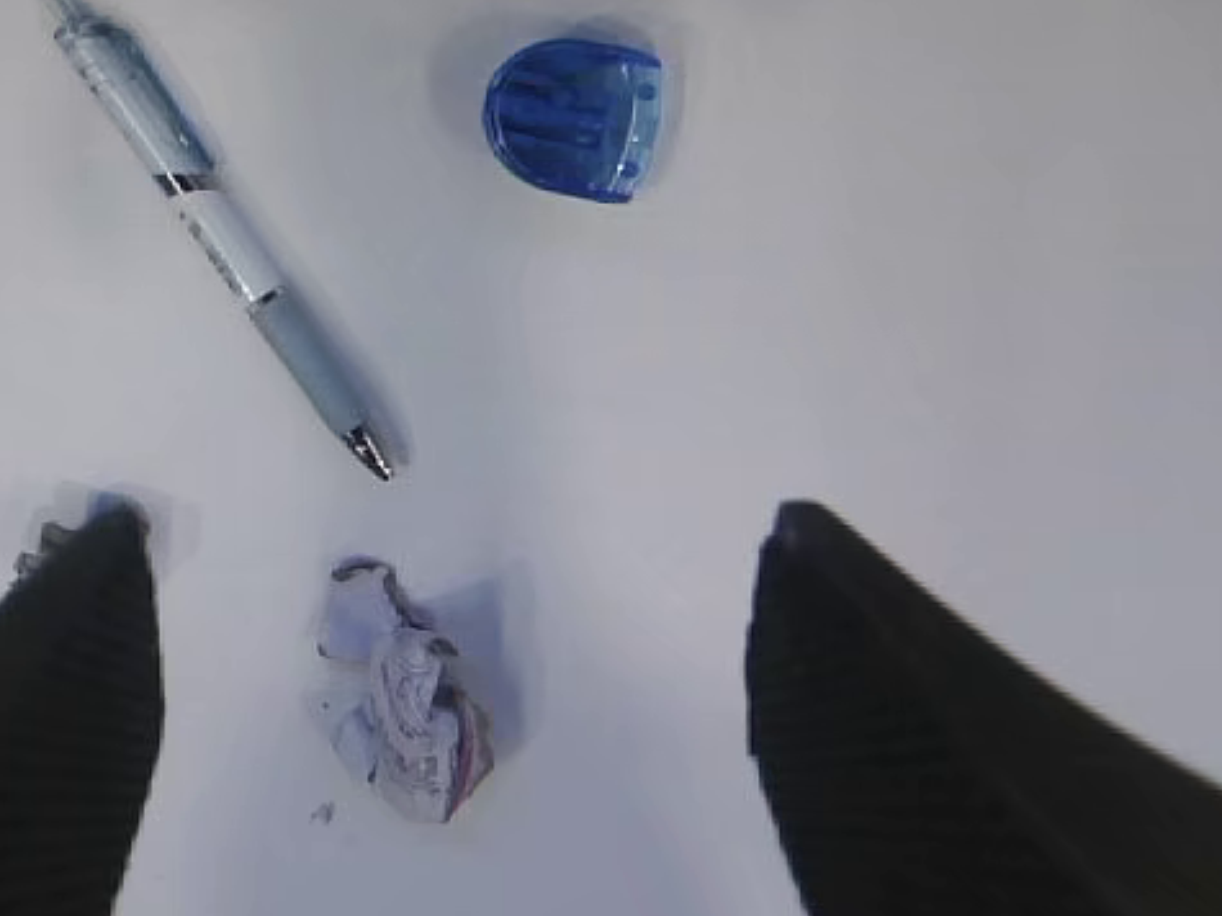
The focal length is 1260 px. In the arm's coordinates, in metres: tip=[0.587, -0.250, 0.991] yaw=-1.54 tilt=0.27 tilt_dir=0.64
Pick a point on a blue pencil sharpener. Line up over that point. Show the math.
Blue pencil sharpener: pixel (574, 106)
Going straight down, the gripper lands at: (556, 219)
Error right in the picture ≈ 0.004 m
Error up in the picture ≈ 0.029 m
Picture right, in the arm's axes = (cos(yaw), sin(yaw)) = (cos(-1.54), sin(-1.54)) = (0.031, -1.000)
Picture up, in the arm's axes = (-sin(yaw), cos(yaw)) = (1.000, 0.031)
Move = error right × picture right + error up × picture up = 0.004 × (0.031, -1.000) + 0.029 × (1.000, 0.031) = (0.029, -0.003) m
New position = tip + move = (0.587, -0.250) + (0.029, -0.003) = (0.616, -0.253) m
Length of the move = √(0.029² + (-0.003)²) = 0.029 m
Lined up before the move (within 0.02 m)? 0.029 ≥ 0.02, so no
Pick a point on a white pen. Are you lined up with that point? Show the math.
White pen: pixel (101, 45)
Going straight down, the gripper lands at: (556, 219)
Error right in the picture ≈ -0.113 m
Error up in the picture ≈ 0.042 m
Picture right, in the arm's axes = (cos(yaw), sin(yaw)) = (cos(-1.54), sin(-1.54)) = (0.031, -1.000)
Picture up, in the arm's axes = (-sin(yaw), cos(yaw)) = (1.000, 0.031)
Move = error right × picture right + error up × picture up = -0.113 × (0.031, -1.000) + 0.042 × (1.000, 0.031) = (0.038, 0.114) m
New position = tip + move = (0.587, -0.250) + (0.038, 0.114) = (0.625, -0.136) m
Length of the move = √(0.038² + 0.114²) = 0.120 m
Lined up (within 0.02 m)? 0.120 ≥ 0.02, so no
